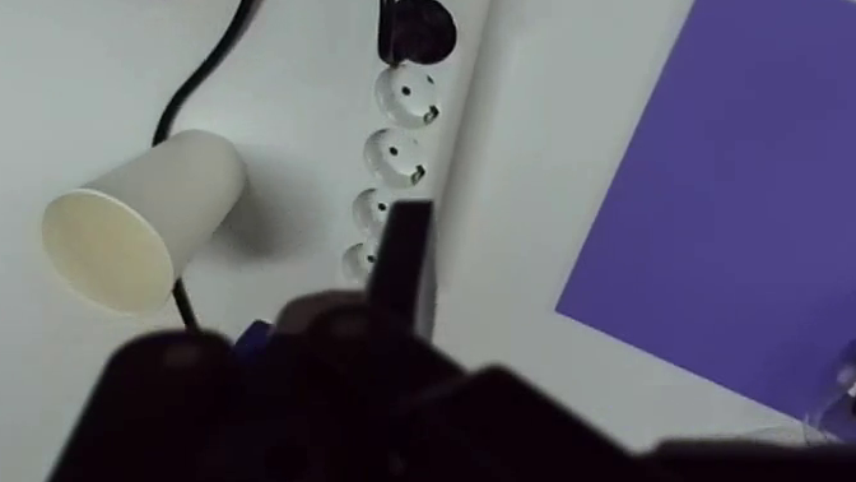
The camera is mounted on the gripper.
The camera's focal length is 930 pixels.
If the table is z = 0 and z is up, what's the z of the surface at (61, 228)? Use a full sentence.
The surface at (61, 228) is 10.3 centimetres above the table.
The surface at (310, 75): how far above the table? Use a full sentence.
Relative to the table, the height of the surface at (310, 75) is 0.0 centimetres.
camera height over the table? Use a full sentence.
The lens's height over the table is 47.0 centimetres.
